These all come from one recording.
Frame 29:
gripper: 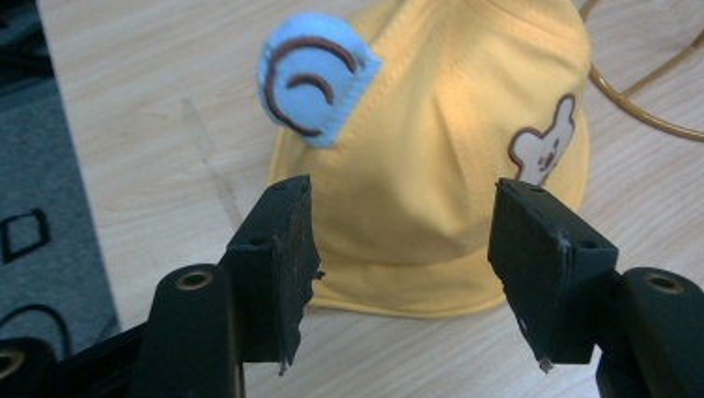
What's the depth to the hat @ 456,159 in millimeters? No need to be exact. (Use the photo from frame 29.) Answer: 159 millimetres
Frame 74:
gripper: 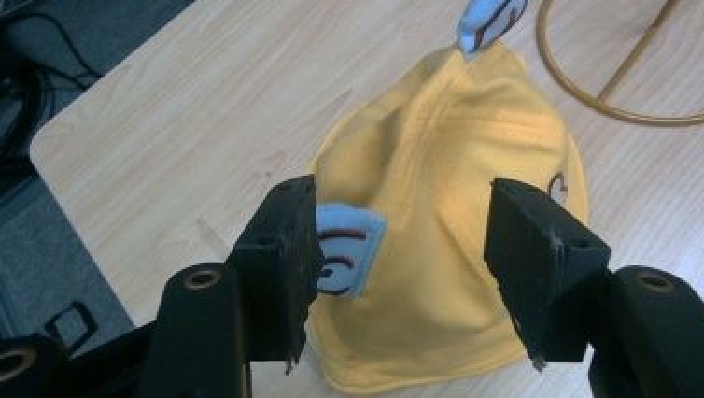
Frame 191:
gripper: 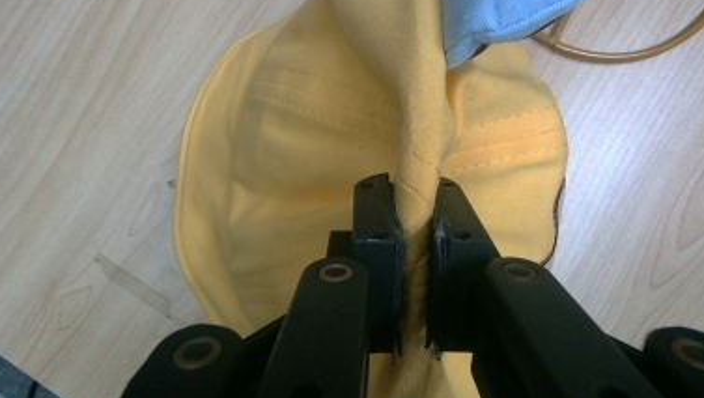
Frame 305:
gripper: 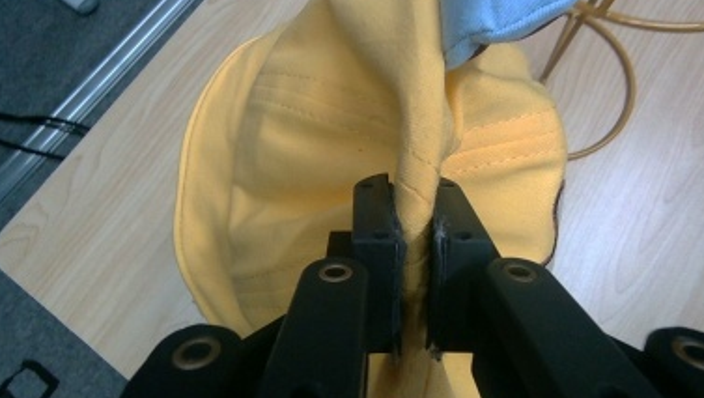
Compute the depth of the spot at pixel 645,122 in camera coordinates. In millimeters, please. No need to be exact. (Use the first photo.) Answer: 260 millimetres
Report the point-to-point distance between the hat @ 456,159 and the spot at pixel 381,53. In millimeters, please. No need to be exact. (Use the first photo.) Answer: 50 millimetres
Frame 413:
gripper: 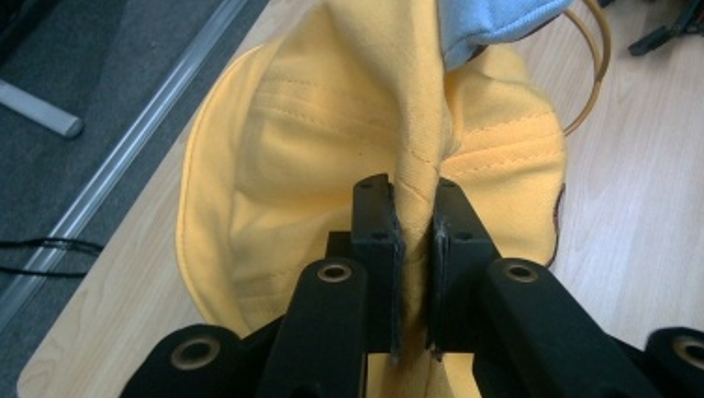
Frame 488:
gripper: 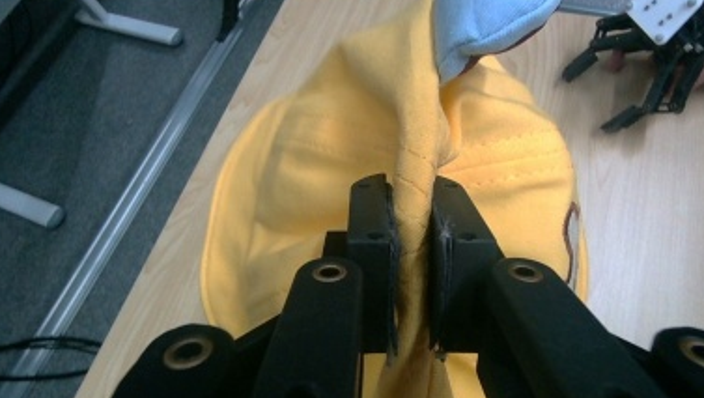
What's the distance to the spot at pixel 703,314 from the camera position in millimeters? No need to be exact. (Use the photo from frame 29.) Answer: 59 millimetres
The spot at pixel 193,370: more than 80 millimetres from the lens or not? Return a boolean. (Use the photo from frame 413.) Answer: false
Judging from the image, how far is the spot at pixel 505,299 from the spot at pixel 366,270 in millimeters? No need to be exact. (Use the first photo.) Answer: 78 millimetres
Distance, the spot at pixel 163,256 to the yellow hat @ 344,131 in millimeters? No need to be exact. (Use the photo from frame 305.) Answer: 271 millimetres
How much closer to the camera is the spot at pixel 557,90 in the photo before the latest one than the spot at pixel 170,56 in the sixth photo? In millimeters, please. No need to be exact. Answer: 1054 millimetres
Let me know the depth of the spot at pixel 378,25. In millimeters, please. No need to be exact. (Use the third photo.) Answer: 115 millimetres
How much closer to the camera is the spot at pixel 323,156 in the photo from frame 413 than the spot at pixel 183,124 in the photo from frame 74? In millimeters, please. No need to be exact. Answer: 187 millimetres
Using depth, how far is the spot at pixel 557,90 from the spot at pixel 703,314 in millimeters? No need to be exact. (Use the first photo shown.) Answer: 123 millimetres
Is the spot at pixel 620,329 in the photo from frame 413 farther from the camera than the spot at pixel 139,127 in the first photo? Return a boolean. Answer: true
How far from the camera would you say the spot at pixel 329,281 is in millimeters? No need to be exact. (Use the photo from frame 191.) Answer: 72 millimetres
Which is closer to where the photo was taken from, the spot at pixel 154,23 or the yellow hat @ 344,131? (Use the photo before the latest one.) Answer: the yellow hat @ 344,131
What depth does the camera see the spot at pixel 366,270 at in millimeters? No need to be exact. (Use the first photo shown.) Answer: 203 millimetres
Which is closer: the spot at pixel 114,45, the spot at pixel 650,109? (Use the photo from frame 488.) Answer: the spot at pixel 650,109
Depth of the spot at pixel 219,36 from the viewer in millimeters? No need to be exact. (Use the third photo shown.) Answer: 251 millimetres
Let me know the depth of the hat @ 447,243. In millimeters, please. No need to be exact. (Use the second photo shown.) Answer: 177 millimetres
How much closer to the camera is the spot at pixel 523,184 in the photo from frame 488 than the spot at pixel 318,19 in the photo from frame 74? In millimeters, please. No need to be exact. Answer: 215 millimetres
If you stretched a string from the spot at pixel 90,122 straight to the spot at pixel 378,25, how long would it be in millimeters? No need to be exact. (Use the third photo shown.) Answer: 217 millimetres
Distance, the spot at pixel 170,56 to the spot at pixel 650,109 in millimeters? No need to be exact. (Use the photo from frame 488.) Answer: 1549 millimetres
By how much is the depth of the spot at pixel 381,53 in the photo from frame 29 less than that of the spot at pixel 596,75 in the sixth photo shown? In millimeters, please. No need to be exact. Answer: 341 millimetres
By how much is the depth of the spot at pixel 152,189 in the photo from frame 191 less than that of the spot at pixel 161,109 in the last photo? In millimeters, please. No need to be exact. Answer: 1178 millimetres
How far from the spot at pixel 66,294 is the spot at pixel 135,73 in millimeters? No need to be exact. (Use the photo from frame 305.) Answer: 971 millimetres
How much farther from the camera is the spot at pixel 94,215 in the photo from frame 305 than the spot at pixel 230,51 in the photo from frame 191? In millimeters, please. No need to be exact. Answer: 132 millimetres
